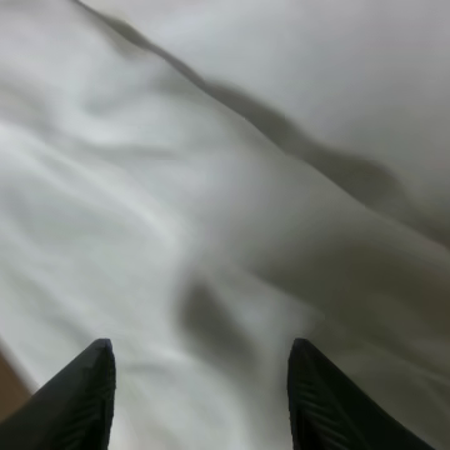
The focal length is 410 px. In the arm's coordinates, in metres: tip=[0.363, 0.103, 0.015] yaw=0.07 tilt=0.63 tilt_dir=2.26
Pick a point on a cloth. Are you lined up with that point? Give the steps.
Cloth: at (225, 179)
Going straight down, the gripper lands at: (236, 348)
Gap right in the image ~ -0.003 m
Gap up in the image ~ 0.050 m
Image right, in the arm's axes = (cos(yaw), sin(yaw)) = (cos(0.07), sin(0.07)) = (0.998, 0.070)
Image up, in the arm's axes = (-sin(yaw), cos(yaw)) = (-0.070, 0.998)
Move = gap right * image right + gap up * image up = -0.003 * (0.998, 0.070) + 0.050 * (-0.070, 0.998) = (-0.006, 0.050) m
Goal = tip + move = (0.363, 0.103) + (-0.006, 0.050) = (0.357, 0.153) m
Distance to move = sqrt((-0.006)**2 + 0.050**2) = 0.050 m
Lined up (within 0.02 m)? 0.050 >= 0.02, so no
